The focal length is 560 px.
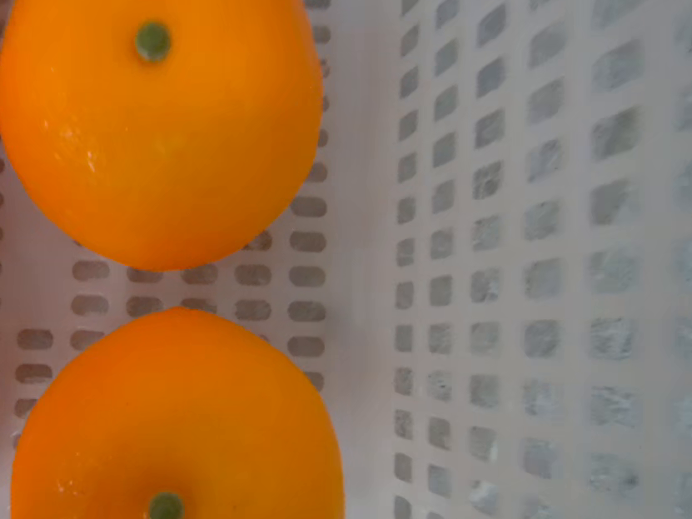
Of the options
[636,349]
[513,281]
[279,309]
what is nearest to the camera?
[636,349]

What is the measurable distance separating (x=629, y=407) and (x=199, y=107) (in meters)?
0.087

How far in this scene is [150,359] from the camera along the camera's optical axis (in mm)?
106

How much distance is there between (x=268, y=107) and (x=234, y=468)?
6.6cm

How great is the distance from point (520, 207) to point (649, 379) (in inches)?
1.52

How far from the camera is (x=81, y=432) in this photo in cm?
9.8

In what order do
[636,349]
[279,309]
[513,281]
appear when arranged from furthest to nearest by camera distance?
[279,309], [513,281], [636,349]

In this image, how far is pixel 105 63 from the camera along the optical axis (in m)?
0.103

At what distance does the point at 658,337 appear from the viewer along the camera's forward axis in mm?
101

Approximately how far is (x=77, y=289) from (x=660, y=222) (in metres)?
0.129

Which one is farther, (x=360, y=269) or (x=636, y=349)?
(x=360, y=269)

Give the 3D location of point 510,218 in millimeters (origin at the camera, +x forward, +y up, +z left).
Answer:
(129, 7, -31)

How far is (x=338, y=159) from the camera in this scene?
0.561 ft

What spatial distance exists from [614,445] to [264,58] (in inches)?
3.48

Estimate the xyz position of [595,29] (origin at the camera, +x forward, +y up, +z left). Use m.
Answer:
(0.115, 0.036, -0.040)

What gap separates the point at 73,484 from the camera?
95mm

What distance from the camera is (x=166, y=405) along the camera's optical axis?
0.329ft

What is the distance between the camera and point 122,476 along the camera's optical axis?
95 millimetres

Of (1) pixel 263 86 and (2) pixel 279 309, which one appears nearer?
(1) pixel 263 86

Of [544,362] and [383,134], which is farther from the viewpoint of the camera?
[383,134]

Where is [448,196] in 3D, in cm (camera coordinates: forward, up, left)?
(14.5, 1.3, -2.1)

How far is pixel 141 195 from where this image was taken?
4.28 inches

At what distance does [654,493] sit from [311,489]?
0.176 ft
